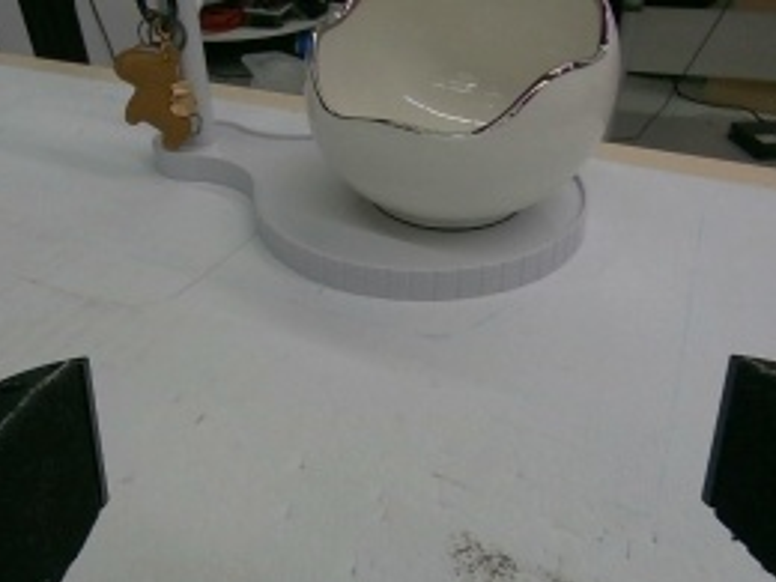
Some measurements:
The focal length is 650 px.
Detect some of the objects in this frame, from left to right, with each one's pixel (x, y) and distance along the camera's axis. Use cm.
brown bear keychain: [162, 99]; 35.6 cm
grey plastic stand: [314, 225]; 30.4 cm
white ceramic bowl: [455, 114]; 32.8 cm

